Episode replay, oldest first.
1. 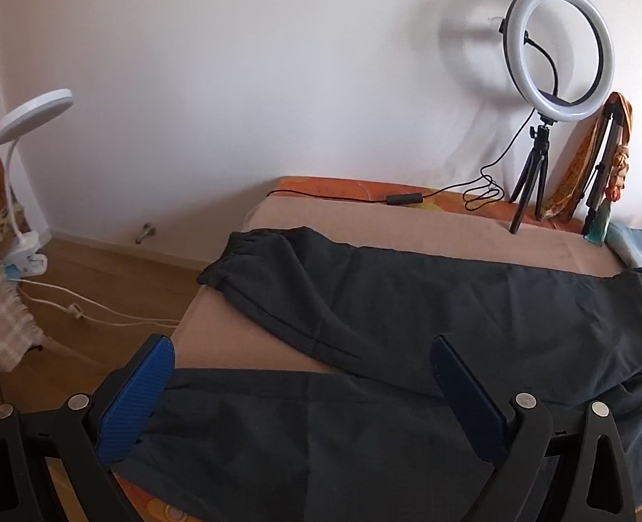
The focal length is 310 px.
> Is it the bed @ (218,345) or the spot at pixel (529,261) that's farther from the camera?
spot at pixel (529,261)
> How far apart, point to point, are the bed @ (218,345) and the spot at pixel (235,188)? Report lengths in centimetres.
45.7
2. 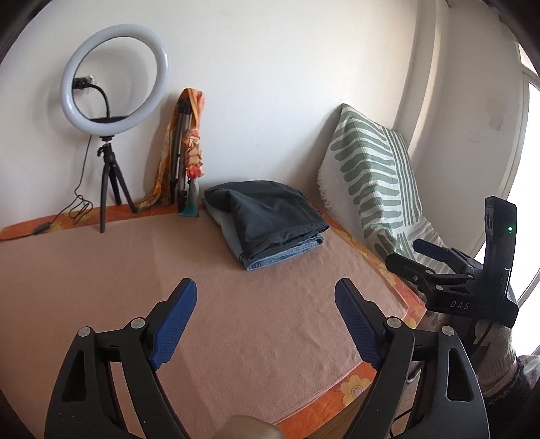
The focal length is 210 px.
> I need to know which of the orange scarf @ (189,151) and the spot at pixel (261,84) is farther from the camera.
spot at pixel (261,84)
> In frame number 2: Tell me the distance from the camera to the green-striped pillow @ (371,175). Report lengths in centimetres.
62.0
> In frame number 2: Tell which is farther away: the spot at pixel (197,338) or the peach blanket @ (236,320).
peach blanket @ (236,320)
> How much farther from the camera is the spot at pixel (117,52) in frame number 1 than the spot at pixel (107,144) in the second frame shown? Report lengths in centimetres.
18.0
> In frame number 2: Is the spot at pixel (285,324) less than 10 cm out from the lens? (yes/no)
no
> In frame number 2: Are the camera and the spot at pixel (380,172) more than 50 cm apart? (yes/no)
yes
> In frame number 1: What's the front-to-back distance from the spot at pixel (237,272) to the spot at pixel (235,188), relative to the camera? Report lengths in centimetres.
30.1
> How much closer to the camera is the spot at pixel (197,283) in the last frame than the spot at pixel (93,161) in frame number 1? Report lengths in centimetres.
37.4
